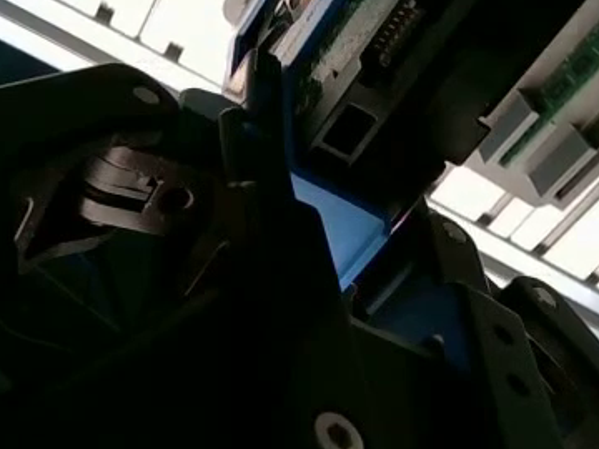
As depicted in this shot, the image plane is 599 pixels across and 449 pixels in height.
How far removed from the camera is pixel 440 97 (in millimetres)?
124

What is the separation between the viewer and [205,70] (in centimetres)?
34.2

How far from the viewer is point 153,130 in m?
0.107

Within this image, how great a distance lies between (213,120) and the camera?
122 millimetres

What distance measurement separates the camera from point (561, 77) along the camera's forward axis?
317mm

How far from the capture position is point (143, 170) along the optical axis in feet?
0.349

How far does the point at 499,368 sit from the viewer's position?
0.094m

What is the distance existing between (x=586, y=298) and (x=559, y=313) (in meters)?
0.323

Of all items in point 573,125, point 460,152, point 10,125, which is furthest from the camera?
point 573,125

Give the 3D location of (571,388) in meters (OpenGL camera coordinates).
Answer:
(0.043, -0.026, -0.111)

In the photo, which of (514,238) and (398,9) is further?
(514,238)

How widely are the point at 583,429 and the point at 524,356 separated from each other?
0.054 ft

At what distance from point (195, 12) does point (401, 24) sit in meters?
0.227

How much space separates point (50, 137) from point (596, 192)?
350 millimetres

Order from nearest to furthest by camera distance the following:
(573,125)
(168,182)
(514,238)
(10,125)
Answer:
1. (10,125)
2. (168,182)
3. (573,125)
4. (514,238)

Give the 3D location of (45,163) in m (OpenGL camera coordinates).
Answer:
(-0.035, 0.008, -0.088)

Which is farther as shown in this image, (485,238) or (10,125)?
(485,238)

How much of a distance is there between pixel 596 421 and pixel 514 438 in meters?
0.031

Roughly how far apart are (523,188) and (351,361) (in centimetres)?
30.9

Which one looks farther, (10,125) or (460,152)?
(460,152)

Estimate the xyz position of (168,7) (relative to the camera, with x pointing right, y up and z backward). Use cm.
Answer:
(-6.6, 11.0, -32.3)

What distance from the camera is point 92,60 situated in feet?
1.116

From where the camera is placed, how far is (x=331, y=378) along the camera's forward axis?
7.6cm
